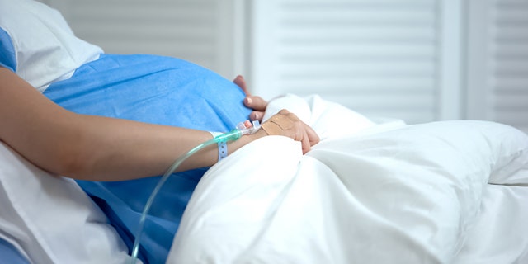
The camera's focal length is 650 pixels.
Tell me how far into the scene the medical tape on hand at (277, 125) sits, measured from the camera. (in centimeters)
About 90.2 cm.

